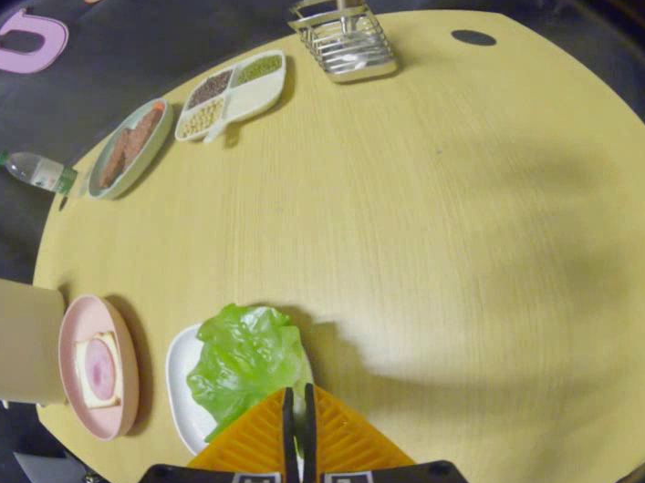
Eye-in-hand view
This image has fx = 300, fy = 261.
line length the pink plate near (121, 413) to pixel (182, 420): 86 millimeters
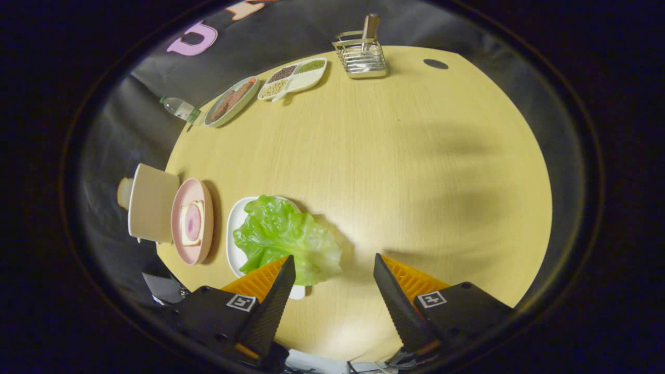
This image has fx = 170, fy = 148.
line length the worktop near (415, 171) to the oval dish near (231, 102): 502 millimeters
